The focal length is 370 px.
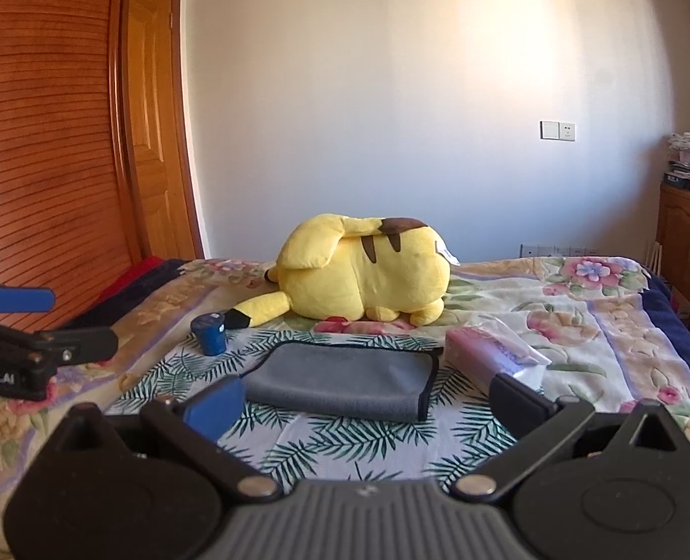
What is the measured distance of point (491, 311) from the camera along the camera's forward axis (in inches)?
30.15

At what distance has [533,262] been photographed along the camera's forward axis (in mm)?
931

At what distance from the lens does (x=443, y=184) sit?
162.1cm

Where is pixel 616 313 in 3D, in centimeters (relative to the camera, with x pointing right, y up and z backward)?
(61.4, -7.3, -67.6)

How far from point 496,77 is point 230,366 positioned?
1553mm

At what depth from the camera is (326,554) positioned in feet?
0.132

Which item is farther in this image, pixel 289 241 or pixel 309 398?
pixel 289 241

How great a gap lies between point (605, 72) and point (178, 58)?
216.3cm

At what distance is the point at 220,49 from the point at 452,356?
1925mm

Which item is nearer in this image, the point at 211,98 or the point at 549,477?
the point at 549,477

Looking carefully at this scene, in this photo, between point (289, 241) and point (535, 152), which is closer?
point (289, 241)

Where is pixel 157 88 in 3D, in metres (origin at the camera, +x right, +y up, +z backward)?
(-0.989, 0.995, -1.565)

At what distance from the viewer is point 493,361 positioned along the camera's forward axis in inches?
18.76

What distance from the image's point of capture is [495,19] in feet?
4.150

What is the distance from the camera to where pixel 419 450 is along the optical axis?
1.350 feet

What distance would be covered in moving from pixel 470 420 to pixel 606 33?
180.9cm

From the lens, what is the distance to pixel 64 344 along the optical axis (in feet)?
0.446

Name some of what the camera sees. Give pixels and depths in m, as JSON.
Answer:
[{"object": "small blue cylinder", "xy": [209, 332], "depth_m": 0.643}]
